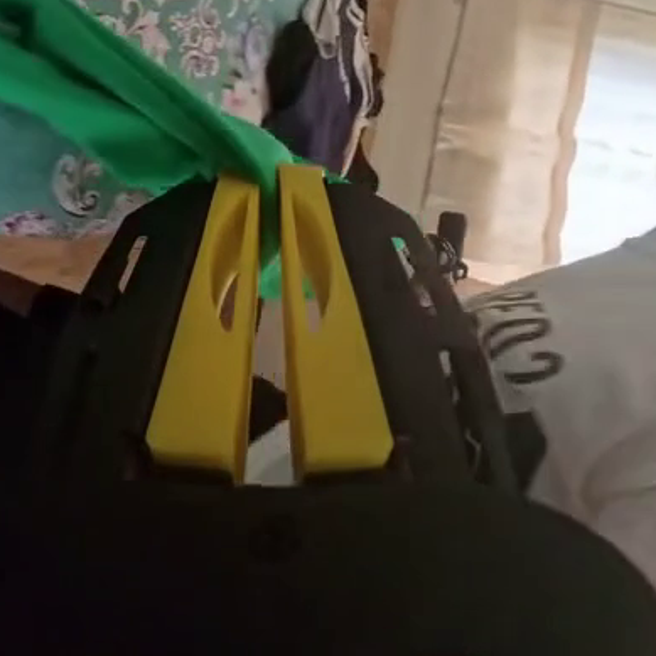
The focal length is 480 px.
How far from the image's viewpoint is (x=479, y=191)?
6.280 feet

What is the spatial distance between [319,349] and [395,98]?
1.971m

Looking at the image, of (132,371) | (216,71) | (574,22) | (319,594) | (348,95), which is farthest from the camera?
(574,22)

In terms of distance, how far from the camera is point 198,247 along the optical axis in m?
0.093

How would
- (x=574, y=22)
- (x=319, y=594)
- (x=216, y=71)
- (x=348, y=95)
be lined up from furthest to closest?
(x=574, y=22) → (x=348, y=95) → (x=216, y=71) → (x=319, y=594)

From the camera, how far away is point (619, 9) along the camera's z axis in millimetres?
1643

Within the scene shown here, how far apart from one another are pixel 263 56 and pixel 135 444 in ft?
2.692

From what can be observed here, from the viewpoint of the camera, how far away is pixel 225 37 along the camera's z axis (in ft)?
1.948

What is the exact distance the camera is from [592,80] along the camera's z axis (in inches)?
68.60

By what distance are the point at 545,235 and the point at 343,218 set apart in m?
2.080

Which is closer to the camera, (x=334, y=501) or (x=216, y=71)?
(x=334, y=501)

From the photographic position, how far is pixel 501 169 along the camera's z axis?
1.883 metres

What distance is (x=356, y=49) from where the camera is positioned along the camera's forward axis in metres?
1.219

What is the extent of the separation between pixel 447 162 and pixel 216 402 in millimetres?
2010

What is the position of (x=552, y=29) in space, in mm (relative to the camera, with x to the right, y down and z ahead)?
(1057, -1241, 1713)

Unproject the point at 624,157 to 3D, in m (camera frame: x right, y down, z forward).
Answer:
(1.334, -0.648, 1.798)

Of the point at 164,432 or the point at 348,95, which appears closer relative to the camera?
the point at 164,432

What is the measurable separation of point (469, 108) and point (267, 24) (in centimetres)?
139.0

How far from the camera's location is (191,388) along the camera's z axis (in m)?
0.075

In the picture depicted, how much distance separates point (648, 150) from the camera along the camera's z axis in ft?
5.811

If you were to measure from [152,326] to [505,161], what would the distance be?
207.3 cm

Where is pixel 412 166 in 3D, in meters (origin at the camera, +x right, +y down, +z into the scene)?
(0.360, -0.650, 1.877)

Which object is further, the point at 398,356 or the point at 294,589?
the point at 398,356
